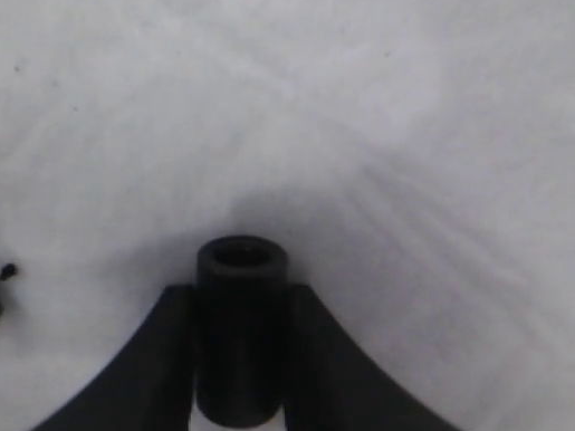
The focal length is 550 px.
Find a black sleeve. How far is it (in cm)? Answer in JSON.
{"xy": [240, 334], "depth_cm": 9.8}
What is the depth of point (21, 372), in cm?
12.1
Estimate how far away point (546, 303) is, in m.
0.119
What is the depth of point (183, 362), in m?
0.078
